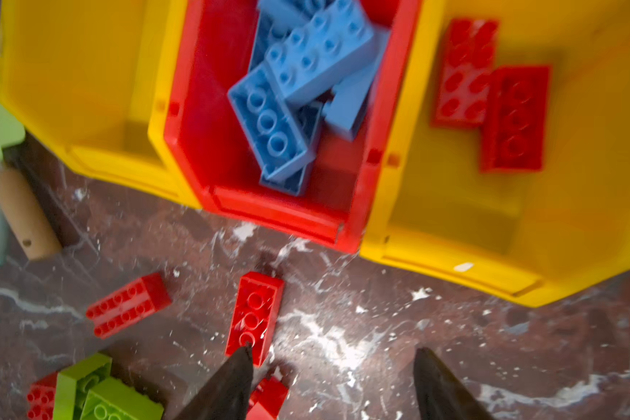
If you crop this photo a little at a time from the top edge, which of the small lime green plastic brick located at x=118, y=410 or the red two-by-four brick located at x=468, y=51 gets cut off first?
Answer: The red two-by-four brick
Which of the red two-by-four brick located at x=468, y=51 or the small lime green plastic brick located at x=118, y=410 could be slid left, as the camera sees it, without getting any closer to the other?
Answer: The small lime green plastic brick
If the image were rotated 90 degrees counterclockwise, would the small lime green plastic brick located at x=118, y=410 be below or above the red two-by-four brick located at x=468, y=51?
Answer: Below
